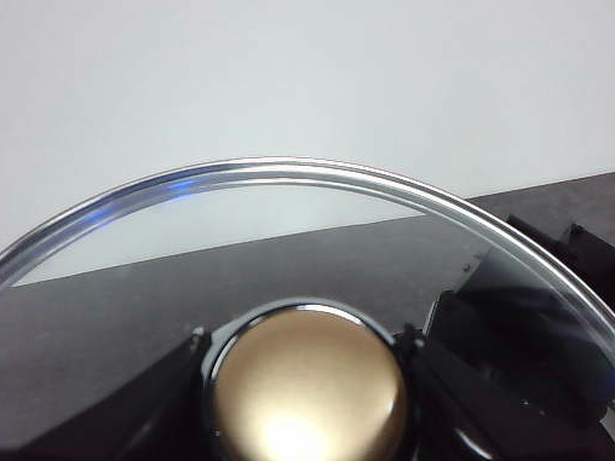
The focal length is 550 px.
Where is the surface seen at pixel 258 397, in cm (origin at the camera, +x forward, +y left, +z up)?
(9.8, 0.9, -3.0)

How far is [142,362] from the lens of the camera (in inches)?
26.23

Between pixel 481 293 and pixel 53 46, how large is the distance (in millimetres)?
642

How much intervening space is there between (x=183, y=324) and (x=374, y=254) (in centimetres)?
31.1

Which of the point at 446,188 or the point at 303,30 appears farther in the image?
the point at 446,188

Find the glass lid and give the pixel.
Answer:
(274, 168)

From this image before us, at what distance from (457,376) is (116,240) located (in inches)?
31.45

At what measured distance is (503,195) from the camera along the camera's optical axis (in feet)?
3.320

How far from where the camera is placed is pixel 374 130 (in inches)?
34.58

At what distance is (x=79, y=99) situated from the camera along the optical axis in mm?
720

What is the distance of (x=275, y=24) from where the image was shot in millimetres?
750

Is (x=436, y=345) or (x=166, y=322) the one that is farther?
(x=166, y=322)

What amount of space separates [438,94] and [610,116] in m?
0.368

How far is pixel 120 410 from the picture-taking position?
3.58 inches

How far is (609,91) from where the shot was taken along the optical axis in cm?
98.3

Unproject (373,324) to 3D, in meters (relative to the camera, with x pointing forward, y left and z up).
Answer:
(0.116, -0.014, -0.020)

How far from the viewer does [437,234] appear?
0.903 meters

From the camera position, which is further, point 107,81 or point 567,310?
point 107,81
